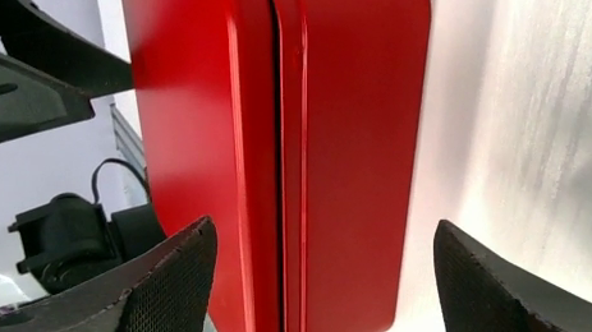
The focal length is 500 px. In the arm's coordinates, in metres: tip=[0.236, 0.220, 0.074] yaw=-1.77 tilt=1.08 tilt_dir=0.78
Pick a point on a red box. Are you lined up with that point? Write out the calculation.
Red box: pixel (278, 50)
Where the gripper would land if lowered vertically: (469, 188)
Error right in the image ≈ -0.023 m
Error up in the image ≈ 0.050 m
Image right, in the arm's axes = (cos(yaw), sin(yaw)) = (cos(-1.77), sin(-1.77)) = (-0.198, -0.980)
Image up, in the arm's axes = (-sin(yaw), cos(yaw)) = (0.980, -0.198)
Move = error right × image right + error up × image up = -0.023 × (-0.198, -0.980) + 0.050 × (0.980, -0.198) = (0.054, 0.013) m
Target = tip + move = (0.236, 0.220) + (0.054, 0.013) = (0.290, 0.233) m
Distance to move = √(0.054² + 0.013²) = 0.056 m
Lined up (within 0.02 m)? 0.056 ≥ 0.02, so no
